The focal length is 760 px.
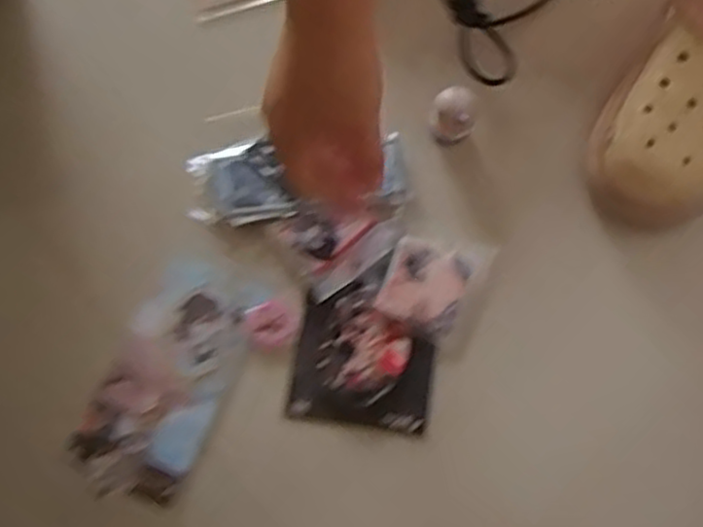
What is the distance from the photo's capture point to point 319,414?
0.53m

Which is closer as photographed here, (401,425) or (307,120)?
(307,120)

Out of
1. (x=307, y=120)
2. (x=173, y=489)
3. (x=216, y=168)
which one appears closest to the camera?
(x=307, y=120)

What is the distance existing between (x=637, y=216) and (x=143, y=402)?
372 mm

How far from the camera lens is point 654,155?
0.52 metres

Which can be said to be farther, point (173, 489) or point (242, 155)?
point (242, 155)

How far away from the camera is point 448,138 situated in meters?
0.57

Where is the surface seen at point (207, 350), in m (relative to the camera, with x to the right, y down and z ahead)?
(-0.100, 0.061, 0.532)

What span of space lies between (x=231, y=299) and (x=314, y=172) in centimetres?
15.4

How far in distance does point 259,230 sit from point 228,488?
0.31 meters

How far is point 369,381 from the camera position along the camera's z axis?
523 millimetres

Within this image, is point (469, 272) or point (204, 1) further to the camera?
point (204, 1)

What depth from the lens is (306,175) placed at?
1.390 ft

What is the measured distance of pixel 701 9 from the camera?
1.702ft

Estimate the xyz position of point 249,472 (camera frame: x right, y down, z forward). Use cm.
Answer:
(-10.0, 20.5, 74.5)

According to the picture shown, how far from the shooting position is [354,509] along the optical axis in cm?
78.8

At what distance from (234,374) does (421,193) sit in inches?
7.34

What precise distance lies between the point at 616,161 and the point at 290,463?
0.44 metres

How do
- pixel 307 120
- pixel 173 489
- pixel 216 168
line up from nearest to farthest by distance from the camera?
pixel 307 120, pixel 173 489, pixel 216 168

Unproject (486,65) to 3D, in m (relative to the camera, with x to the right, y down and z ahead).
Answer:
(0.100, -0.147, 0.556)

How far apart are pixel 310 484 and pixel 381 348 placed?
0.30m

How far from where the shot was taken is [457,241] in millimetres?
549

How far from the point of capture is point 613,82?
637 millimetres
